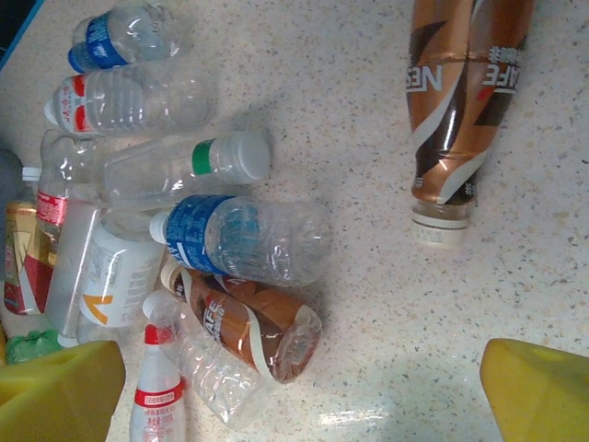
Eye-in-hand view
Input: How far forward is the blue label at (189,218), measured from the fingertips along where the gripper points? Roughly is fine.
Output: 180 mm.
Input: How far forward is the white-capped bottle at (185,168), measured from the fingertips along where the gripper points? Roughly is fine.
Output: 210 mm.
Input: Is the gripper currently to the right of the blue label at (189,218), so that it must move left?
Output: Yes.
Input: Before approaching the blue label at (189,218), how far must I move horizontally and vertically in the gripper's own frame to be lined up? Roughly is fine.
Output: Left 84 mm, then down 45 mm.
